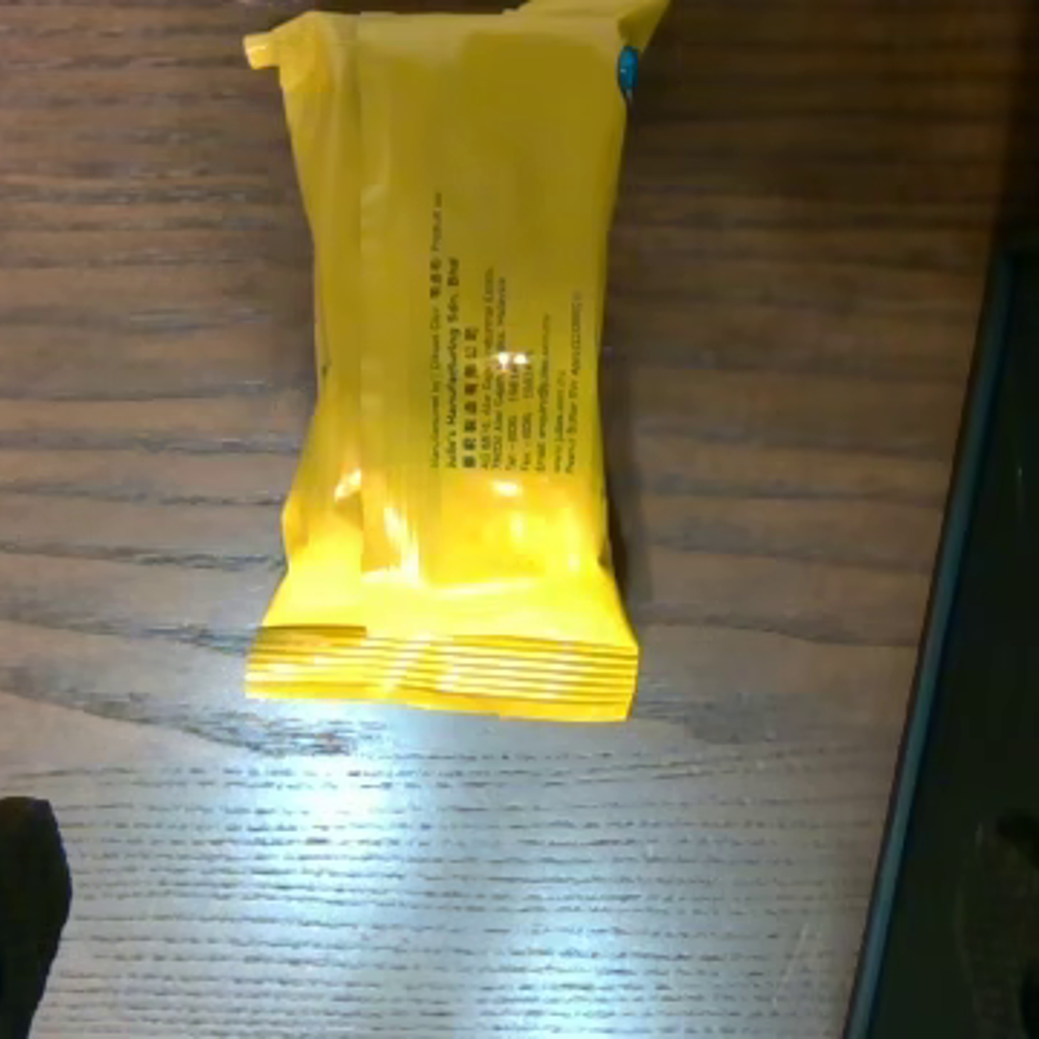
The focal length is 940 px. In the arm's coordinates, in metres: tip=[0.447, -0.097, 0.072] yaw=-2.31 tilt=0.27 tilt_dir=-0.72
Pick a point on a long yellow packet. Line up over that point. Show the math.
Long yellow packet: at (445, 607)
Spot straight below the gripper: (502, 659)
Offset right in the image: about -0.009 m
Offset up in the image: about 0.010 m
Image right, in the arm's axes = (cos(yaw), sin(yaw)) = (cos(-2.31), sin(-2.31)) = (-0.674, -0.739)
Image up, in the arm's axes = (-sin(yaw), cos(yaw)) = (0.739, -0.674)
Move = offset right * image right + offset up * image up = -0.009 * (-0.674, -0.739) + 0.010 * (0.739, -0.674) = (0.013, 0.000) m
Target = tip + move = (0.447, -0.097) + (0.013, 0.000) = (0.460, -0.097) m
Distance to move = sqrt(0.013^2 + 0.000^2) = 0.013 m
Lined up before the move (within 0.02 m)? 0.013 < 0.02, so yes
